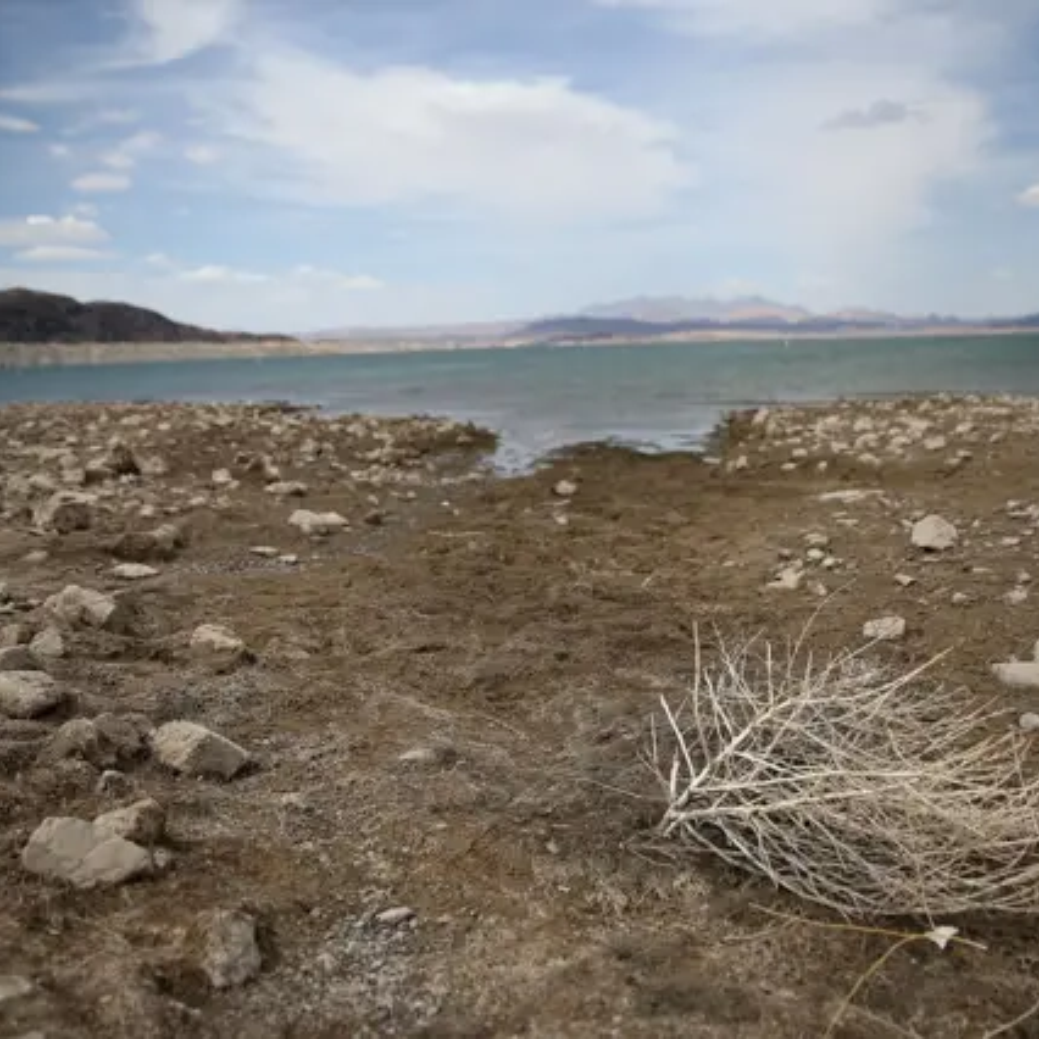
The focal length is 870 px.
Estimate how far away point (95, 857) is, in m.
2.537
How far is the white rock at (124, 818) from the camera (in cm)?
267.2
